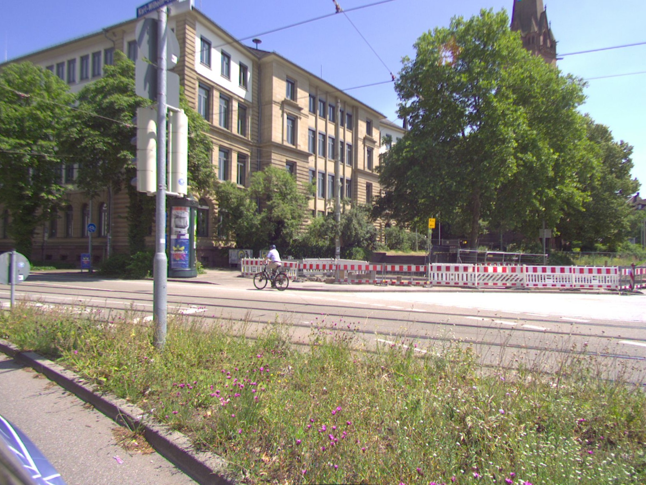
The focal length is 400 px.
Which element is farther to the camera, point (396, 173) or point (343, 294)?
point (396, 173)

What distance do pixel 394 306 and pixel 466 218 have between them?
1202 inches

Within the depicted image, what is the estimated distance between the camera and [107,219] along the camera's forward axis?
34.2 metres

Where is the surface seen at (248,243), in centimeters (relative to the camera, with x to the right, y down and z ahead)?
(-584, 6, 3185)

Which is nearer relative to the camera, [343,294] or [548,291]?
[343,294]

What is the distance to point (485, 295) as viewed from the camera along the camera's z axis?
1595 centimetres

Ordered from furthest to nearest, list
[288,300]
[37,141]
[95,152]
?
[37,141]
[95,152]
[288,300]

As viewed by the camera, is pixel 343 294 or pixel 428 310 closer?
pixel 428 310

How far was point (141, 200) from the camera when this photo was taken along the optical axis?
2345cm

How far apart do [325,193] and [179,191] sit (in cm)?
4018

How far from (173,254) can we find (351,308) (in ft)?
50.1

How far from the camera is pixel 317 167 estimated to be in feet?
145

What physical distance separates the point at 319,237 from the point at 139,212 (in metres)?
12.0

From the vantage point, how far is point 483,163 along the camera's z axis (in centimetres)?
2740

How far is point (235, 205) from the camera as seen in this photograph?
1248 inches

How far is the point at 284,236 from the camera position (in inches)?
1169

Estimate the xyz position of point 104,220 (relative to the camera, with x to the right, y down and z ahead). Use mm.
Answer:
(-18752, -1821, 35434)

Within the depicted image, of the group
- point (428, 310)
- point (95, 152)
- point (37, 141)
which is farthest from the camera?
point (37, 141)

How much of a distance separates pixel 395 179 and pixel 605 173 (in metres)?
20.8

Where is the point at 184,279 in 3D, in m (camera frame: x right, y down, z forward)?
(-7.87, 2.02, 23.31)

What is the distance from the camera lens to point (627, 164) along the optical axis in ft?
124

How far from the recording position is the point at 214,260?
108 ft

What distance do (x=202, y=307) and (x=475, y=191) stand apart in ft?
95.5
